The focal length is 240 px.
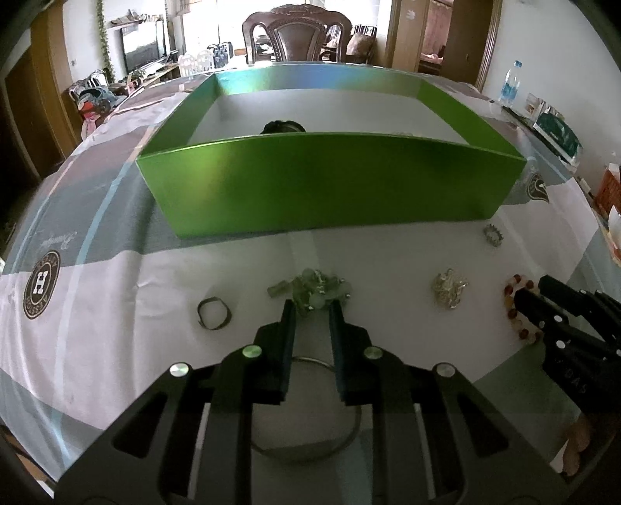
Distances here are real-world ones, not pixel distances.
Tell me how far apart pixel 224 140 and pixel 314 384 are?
5.11 inches

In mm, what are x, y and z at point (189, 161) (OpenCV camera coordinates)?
(-63, -44, 108)

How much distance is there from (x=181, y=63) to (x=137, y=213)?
16.487ft

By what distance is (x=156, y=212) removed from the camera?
175 millimetres

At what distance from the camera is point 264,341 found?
0.087m

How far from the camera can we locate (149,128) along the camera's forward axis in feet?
0.937

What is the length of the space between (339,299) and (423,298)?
56 millimetres

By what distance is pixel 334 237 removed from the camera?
164 millimetres

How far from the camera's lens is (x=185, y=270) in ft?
0.472

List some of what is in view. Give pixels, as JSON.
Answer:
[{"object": "dark thin ring", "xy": [214, 314]}, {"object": "thin silver bangle", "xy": [311, 451]}]

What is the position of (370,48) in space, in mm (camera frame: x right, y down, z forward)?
(623, -2077, 1808)

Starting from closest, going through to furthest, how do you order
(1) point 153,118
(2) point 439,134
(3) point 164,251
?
1. (3) point 164,251
2. (2) point 439,134
3. (1) point 153,118

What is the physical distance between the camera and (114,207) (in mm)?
179

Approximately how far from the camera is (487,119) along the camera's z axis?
40.4 centimetres

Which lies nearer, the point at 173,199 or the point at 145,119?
the point at 173,199

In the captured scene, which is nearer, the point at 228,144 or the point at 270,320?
the point at 228,144

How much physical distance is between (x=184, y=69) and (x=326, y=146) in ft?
16.640

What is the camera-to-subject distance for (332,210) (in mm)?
153
